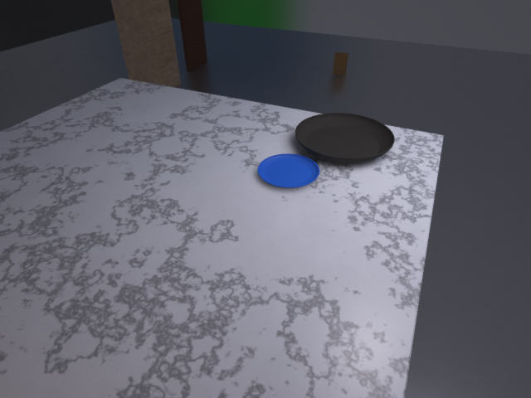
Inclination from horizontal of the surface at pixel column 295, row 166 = 0°
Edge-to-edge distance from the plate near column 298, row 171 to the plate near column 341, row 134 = 13 mm
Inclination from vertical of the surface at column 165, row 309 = 90°
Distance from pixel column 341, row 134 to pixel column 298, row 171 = 207 mm
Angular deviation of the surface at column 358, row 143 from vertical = 90°
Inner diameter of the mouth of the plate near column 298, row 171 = 128 mm
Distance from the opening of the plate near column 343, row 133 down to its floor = 26 mm
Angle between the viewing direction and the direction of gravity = 53°
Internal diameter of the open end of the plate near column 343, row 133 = 229 mm
